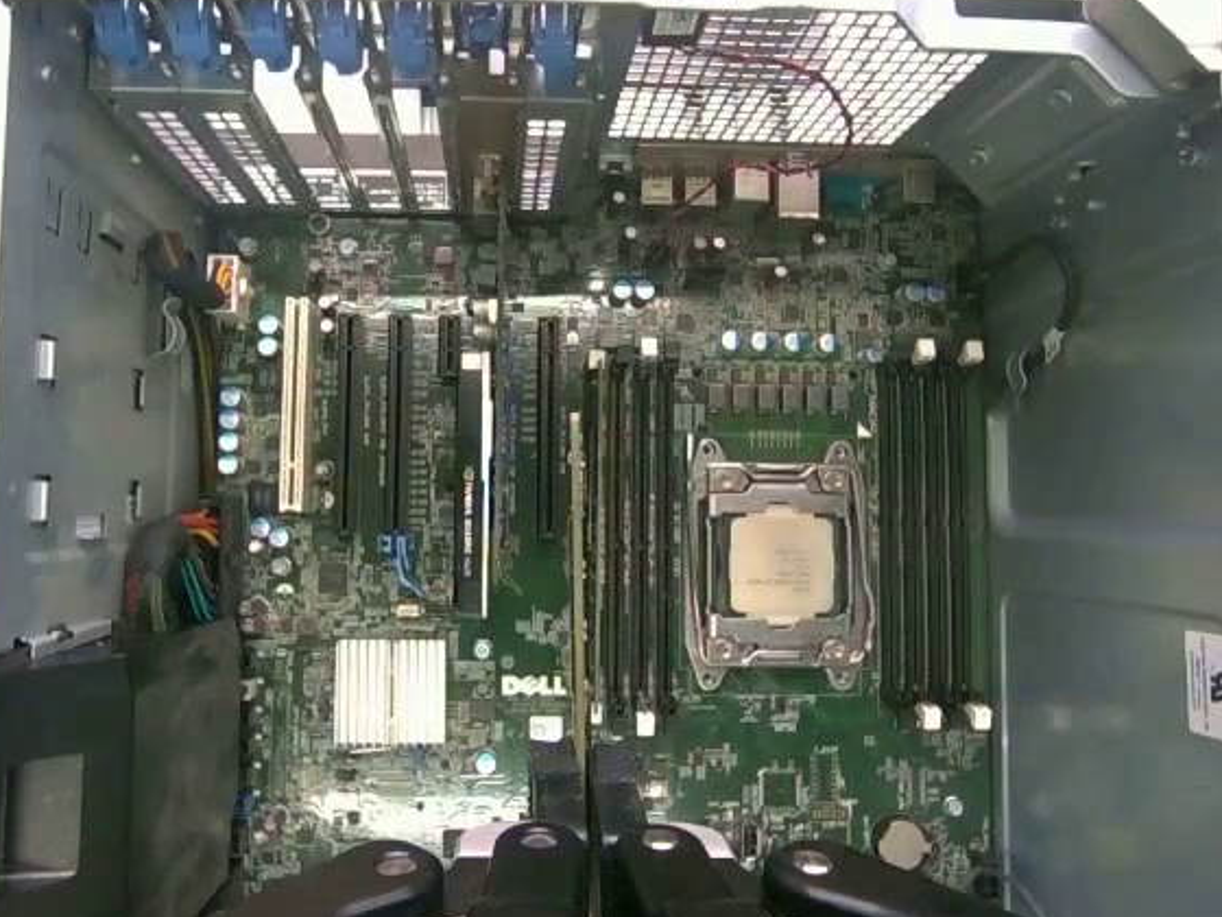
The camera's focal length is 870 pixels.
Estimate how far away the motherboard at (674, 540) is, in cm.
35.8
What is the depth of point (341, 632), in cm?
35.1
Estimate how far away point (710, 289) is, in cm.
36.5
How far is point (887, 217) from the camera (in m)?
0.36
